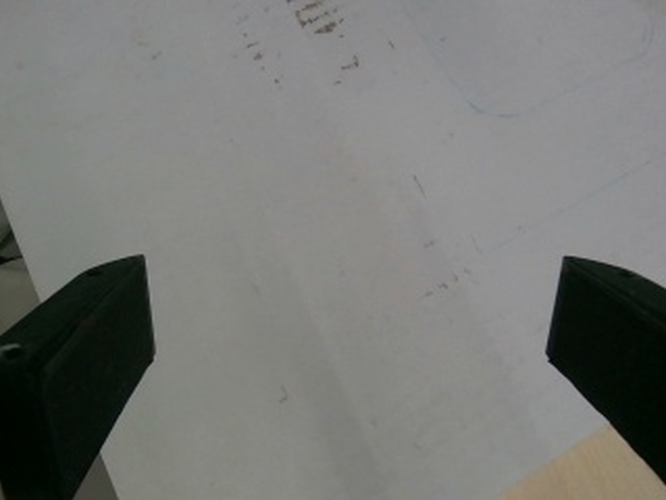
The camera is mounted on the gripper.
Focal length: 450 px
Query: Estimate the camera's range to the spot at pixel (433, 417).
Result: The spot at pixel (433, 417) sits about 26.5 cm away.
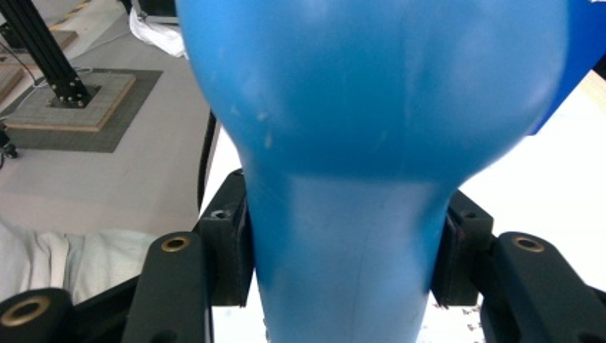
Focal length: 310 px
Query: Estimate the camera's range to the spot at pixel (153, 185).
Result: The spot at pixel (153, 185) sits about 114.5 cm away.
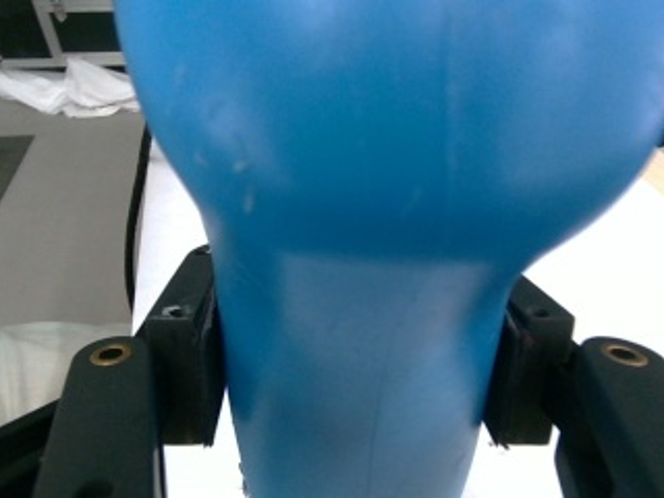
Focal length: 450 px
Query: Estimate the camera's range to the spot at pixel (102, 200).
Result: The spot at pixel (102, 200) sits about 135.6 cm away.
